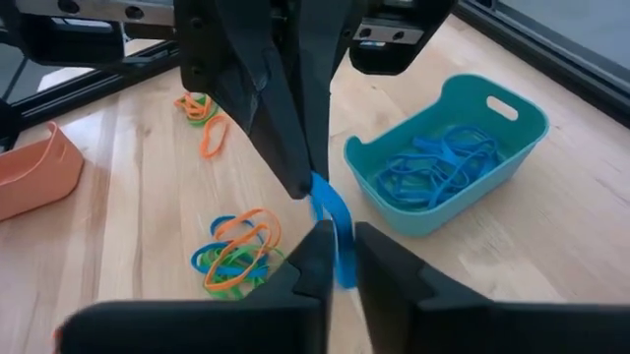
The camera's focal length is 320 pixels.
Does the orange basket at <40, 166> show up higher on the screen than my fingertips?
yes
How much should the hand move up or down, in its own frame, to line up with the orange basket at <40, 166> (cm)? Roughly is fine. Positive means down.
+6
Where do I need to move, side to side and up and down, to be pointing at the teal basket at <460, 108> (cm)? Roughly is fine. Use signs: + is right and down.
[+13, -1]
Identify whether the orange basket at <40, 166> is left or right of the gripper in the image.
left
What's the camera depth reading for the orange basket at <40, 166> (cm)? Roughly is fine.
38
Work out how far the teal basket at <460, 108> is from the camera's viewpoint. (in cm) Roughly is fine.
32
